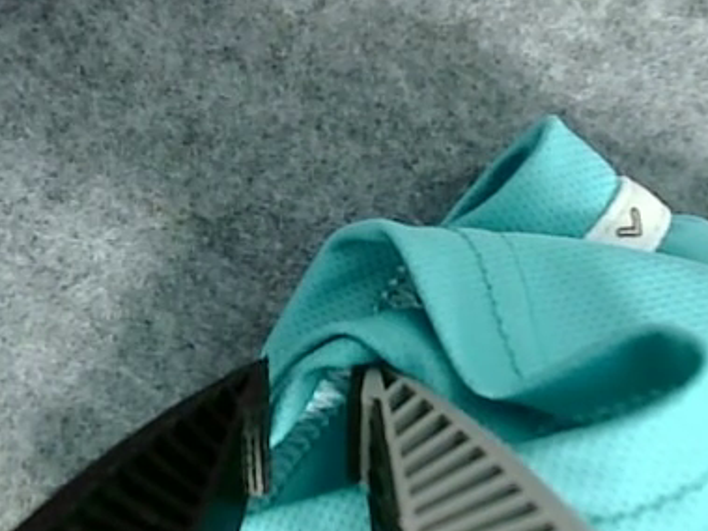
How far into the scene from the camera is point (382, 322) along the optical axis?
132 millimetres

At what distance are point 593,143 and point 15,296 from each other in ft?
0.34

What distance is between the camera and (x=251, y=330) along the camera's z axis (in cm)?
14.9

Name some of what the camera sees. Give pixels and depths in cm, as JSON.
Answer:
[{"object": "teal shirt", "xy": [613, 430], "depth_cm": 12.4}]

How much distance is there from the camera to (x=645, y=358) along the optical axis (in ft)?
0.42

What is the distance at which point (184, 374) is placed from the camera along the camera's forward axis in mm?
149

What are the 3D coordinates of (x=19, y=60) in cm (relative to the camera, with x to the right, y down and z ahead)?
(-5.6, -3.4, 13.8)

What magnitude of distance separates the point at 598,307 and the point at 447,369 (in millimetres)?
25

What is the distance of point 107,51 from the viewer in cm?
13.9

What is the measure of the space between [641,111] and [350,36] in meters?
0.05

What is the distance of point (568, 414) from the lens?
0.428ft

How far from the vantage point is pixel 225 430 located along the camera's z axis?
0.374ft

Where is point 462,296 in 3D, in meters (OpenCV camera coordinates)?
(0.016, 0.005, 0.130)

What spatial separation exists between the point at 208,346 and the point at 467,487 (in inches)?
2.52

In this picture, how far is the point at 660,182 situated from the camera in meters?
0.15
